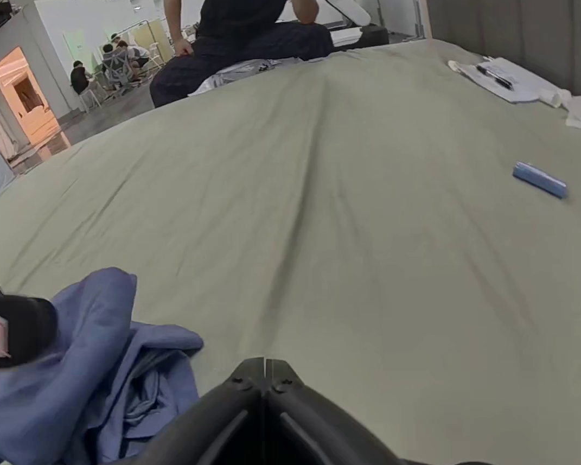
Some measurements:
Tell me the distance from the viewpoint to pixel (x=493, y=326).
180 mm.
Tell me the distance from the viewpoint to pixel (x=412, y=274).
232 mm.
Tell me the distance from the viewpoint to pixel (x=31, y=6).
3618 mm.
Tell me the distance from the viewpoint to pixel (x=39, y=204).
590 mm.
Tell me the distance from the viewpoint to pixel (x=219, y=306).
251 mm.
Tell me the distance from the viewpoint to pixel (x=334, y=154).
395 mm.
